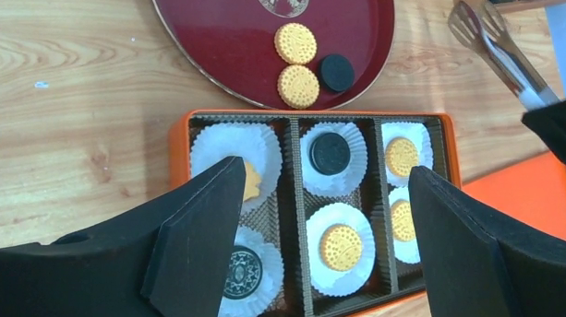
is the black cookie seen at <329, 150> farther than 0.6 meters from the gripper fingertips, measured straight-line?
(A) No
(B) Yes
(A) No
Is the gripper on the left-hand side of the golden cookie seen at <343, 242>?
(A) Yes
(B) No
(A) Yes
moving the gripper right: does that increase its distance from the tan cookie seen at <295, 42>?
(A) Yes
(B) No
(A) Yes
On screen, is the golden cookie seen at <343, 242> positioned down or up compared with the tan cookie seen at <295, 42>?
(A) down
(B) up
(A) down
